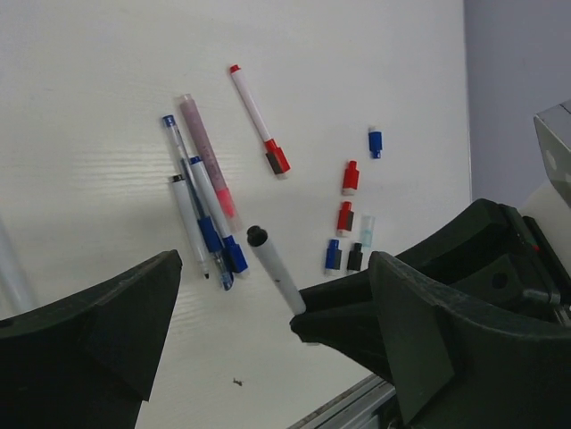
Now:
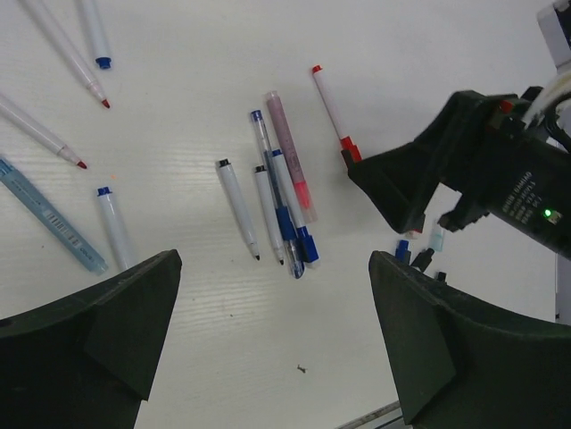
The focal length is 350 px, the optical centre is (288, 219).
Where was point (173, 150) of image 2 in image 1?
[72, 163]
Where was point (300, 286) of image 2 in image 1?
[230, 298]
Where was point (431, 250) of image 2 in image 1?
[358, 246]
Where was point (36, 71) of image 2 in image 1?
out of view
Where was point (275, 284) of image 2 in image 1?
[202, 299]
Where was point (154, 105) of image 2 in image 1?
[43, 112]
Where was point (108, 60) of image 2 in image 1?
out of view
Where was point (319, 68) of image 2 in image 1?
[237, 68]
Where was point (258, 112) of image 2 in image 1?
[170, 117]
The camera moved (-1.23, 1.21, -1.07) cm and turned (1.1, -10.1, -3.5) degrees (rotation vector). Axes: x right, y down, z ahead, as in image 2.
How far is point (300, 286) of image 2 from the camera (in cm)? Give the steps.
Match in image 1: (230, 298)
Lens distortion: small
Without the rotation = (230, 298) rotated by (-1.1, 10.1, 3.5) degrees = (287, 302)
Shift in y = 302 - 286 = 16 px
Pixels from centre = 302 - 219 = 83 px
Depth = (focal length · move down - pixels from centre · move ahead) / shift = (350 · 1.21 - 83 · (-1.07)) / 16 = (423.5 - (-88.81)) / 16 = 512.31 / 16 = 32.0 cm
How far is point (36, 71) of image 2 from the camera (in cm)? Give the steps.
Match in image 1: out of view, so can't triangulate
Depth by eye ≈ 21.5 cm
